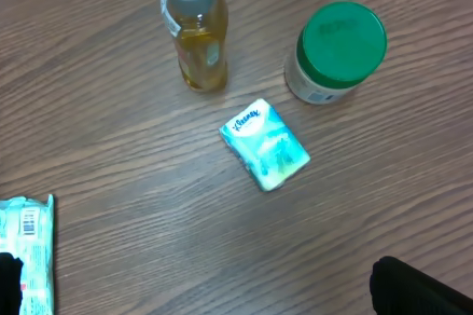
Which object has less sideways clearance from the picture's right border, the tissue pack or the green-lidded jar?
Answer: The green-lidded jar.
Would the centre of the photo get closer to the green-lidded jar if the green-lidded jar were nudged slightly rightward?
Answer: No.
